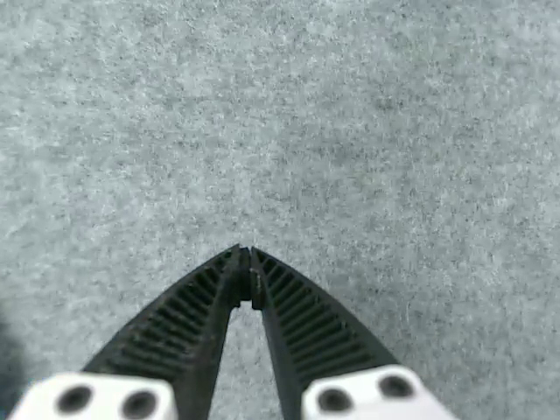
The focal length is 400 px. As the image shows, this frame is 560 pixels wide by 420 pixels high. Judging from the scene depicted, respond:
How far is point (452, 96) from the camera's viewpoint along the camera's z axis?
0.607ft

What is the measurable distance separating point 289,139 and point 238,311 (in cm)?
7.8

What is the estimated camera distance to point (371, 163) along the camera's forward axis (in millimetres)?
180

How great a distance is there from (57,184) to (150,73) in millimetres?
61

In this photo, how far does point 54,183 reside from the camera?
165mm

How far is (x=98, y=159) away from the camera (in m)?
0.167

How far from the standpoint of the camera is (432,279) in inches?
7.11

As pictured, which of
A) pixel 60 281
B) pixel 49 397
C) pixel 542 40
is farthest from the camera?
pixel 542 40

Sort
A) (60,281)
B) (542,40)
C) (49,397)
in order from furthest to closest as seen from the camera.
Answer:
(542,40), (60,281), (49,397)

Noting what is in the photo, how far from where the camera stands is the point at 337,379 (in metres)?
0.078

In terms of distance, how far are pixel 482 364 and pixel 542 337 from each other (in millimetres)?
32

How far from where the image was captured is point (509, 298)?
183 mm

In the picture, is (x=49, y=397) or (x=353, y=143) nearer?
(x=49, y=397)

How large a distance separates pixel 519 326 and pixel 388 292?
64 millimetres

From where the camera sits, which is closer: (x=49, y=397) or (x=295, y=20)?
(x=49, y=397)

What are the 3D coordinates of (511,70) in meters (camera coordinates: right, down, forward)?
(0.111, -0.064, 0.188)

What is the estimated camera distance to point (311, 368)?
3.39 inches

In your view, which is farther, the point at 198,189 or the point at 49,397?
the point at 198,189

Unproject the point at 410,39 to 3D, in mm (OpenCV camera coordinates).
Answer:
(62, -76, 184)

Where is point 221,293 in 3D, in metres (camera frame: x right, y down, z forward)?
(-0.015, 0.025, 0.111)

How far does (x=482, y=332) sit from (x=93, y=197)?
0.594 feet

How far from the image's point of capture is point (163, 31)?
17.2 centimetres

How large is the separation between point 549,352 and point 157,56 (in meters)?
0.222
